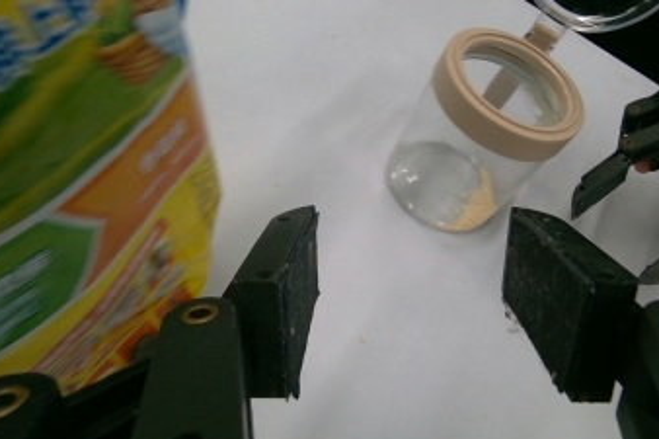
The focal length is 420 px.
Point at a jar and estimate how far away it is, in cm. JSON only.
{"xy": [498, 114], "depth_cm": 19.4}
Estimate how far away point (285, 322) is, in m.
0.08
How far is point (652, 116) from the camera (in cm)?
23.7
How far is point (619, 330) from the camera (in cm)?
7.2
